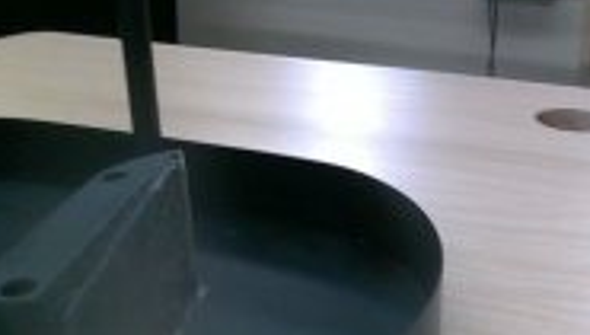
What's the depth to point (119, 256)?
approx. 8.1 centimeters

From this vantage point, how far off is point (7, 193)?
approx. 34.2 centimeters

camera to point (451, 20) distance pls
approx. 145.0 centimeters

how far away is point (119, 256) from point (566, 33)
approx. 141.3 centimeters

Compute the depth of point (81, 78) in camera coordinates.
approx. 55.1 centimeters

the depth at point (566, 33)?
approx. 134.1 centimeters

